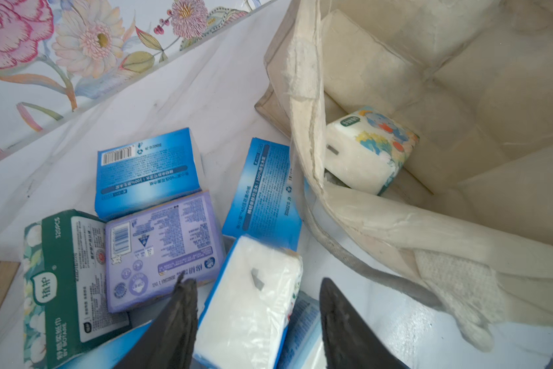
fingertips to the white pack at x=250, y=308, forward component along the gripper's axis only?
Roughly 4.4 centimeters.
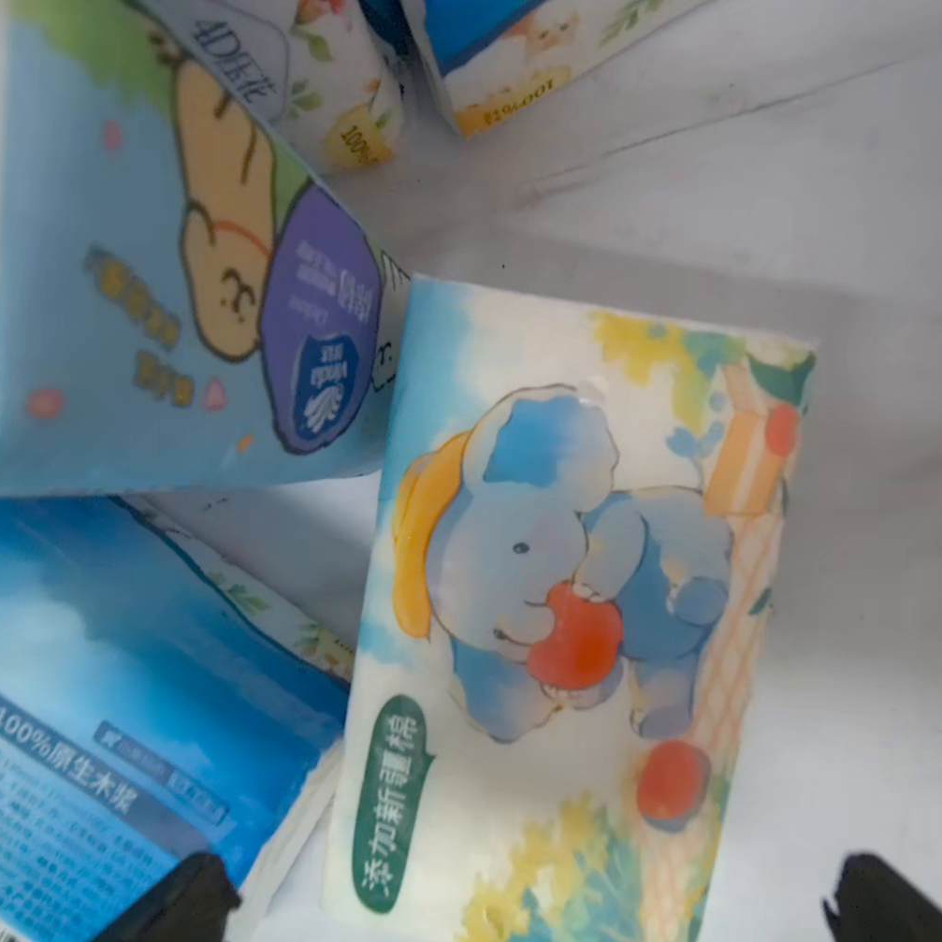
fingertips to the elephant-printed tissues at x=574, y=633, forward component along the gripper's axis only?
Roughly 4.7 centimeters.
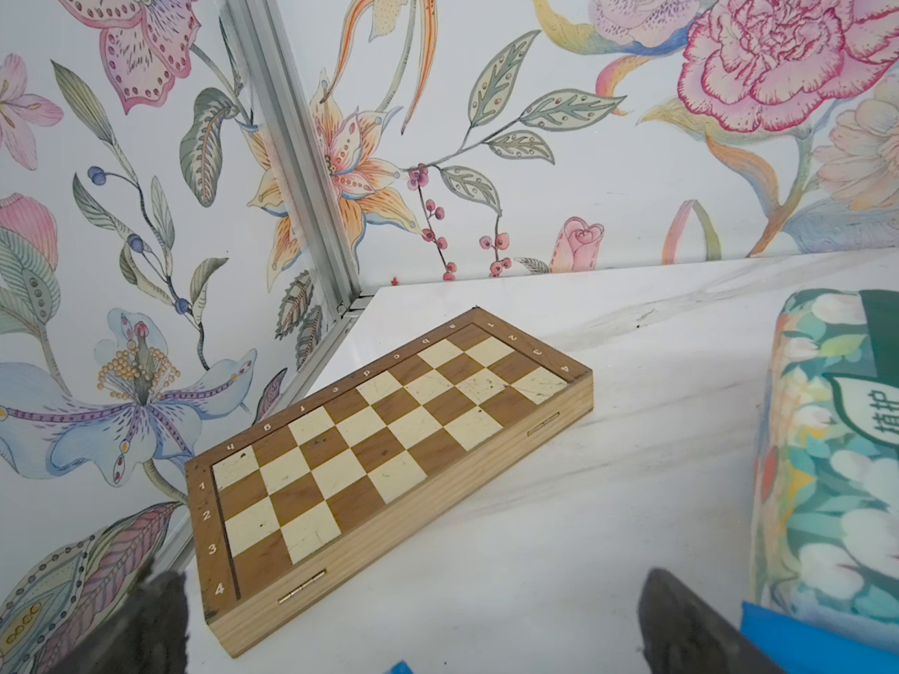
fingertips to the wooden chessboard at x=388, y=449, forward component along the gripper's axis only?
Roughly 14.7 centimeters.
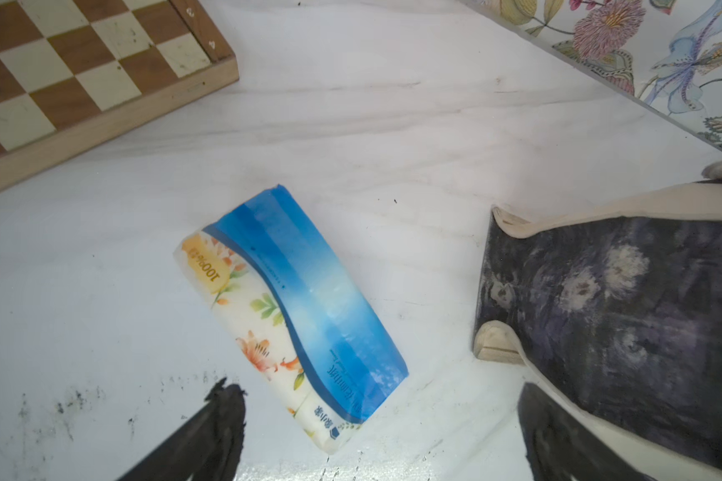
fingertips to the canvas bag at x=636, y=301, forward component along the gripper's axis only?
Roughly 8.7 centimeters.
